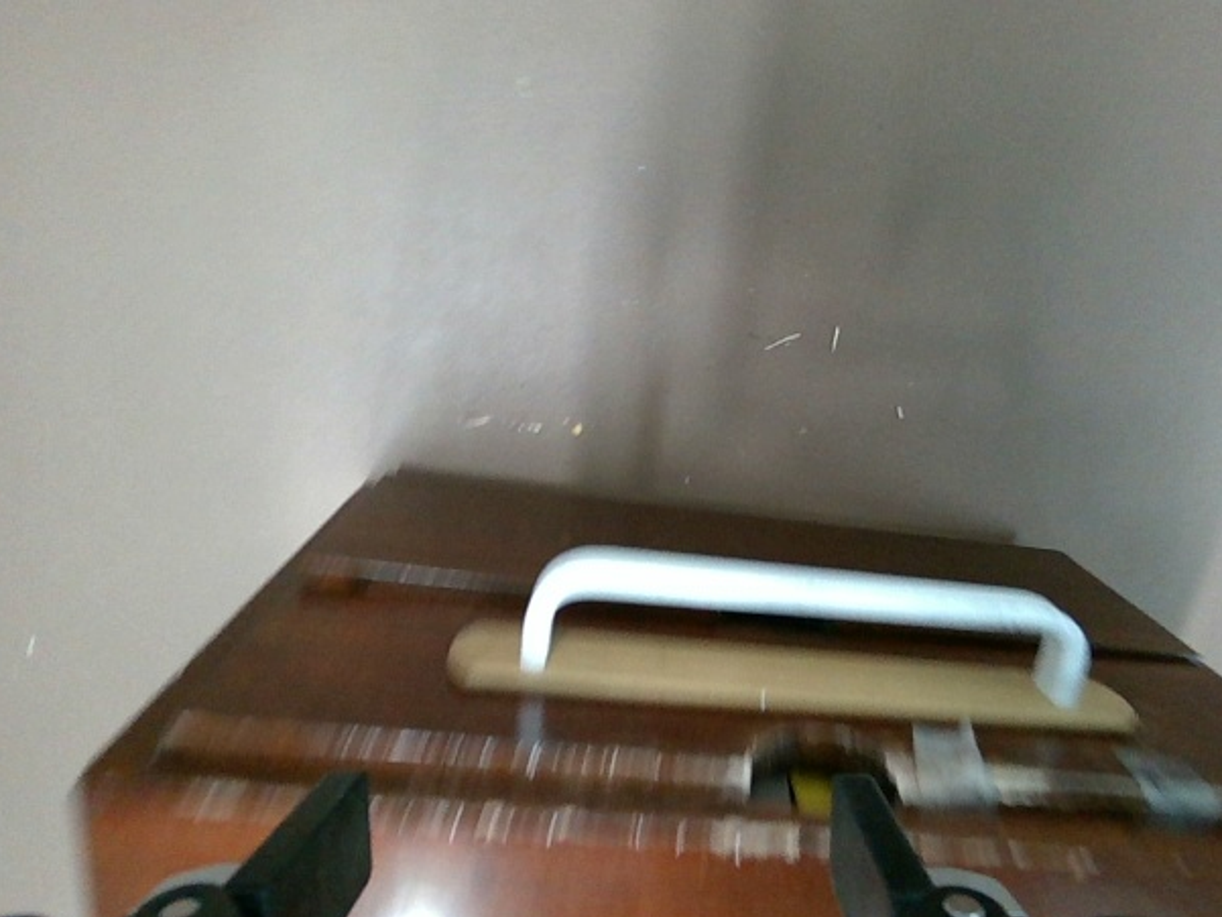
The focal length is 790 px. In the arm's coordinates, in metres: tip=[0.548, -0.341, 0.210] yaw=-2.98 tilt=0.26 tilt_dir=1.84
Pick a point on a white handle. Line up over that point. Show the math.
White handle: at (611, 574)
Going straight down, the gripper lands at: (606, 655)
Error right in the picture ≈ 0.003 m
Error up in the picture ≈ 0.023 m
Picture right, in the arm's axes = (cos(yaw), sin(yaw)) = (cos(-2.98), sin(-2.98)) = (-0.987, -0.161)
Picture up, in the arm's axes = (-sin(yaw), cos(yaw)) = (0.161, -0.987)
Move = error right · picture right + error up · picture up = 0.003 · (-0.987, -0.161) + 0.023 · (0.161, -0.987) = (0.001, -0.023) m
Target = tip + move = (0.548, -0.341) + (0.001, -0.023) = (0.549, -0.364) m
Distance to move = √(0.001² + (-0.023)²) = 0.023 m
Already lined up (within 0.02 m)? 0.023 ≥ 0.02, so no
